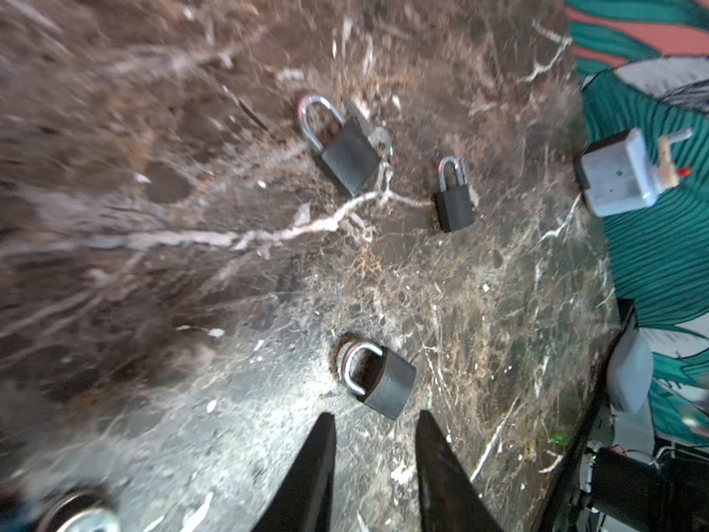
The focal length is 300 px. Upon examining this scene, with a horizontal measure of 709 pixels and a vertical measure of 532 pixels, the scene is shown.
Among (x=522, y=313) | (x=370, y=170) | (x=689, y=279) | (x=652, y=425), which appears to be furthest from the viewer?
(x=652, y=425)

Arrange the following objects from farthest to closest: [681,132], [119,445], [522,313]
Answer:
[681,132] > [522,313] > [119,445]

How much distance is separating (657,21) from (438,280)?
472 millimetres

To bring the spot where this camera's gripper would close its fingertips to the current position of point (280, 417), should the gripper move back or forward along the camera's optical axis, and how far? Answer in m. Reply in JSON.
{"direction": "forward", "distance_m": 0.055}

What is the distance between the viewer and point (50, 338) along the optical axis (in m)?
0.107

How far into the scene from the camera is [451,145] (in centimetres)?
22.8

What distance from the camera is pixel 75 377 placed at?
0.110 m

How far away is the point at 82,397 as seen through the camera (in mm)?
111

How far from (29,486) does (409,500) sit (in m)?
0.186

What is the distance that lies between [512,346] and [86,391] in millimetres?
294

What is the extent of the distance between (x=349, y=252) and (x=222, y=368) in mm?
83

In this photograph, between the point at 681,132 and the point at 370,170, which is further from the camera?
the point at 681,132

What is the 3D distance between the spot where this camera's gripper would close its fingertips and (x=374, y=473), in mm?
110

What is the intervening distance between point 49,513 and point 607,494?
0.445 metres

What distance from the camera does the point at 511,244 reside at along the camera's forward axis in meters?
0.276

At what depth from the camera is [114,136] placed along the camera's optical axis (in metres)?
0.116

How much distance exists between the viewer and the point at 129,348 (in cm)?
11.8

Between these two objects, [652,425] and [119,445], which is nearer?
[119,445]

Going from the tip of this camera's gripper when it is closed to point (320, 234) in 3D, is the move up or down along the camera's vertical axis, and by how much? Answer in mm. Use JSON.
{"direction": "up", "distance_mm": 64}

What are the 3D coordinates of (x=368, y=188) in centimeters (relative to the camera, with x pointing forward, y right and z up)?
(18.2, 0.9, 4.5)

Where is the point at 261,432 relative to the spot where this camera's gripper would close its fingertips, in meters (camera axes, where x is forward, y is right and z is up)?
(0.050, -0.048, -0.025)

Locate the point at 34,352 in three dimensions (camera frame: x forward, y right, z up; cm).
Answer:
(10.5, -10.4, -2.6)

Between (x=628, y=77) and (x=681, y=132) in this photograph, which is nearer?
(x=681, y=132)

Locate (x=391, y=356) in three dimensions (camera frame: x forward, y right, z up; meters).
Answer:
(0.177, 0.022, -0.049)

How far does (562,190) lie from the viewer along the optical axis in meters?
0.347

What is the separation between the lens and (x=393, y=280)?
192 millimetres

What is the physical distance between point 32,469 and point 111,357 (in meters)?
0.036
